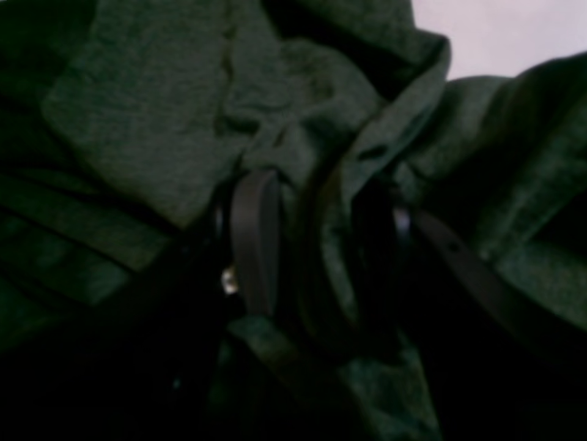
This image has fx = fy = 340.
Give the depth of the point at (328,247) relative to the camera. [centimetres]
9.5 centimetres
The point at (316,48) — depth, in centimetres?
11.5 centimetres
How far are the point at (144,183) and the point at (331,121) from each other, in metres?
0.067 metres
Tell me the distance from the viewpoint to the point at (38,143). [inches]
5.2 inches
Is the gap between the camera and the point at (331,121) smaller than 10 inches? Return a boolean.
True
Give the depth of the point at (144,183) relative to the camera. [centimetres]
11.9 centimetres
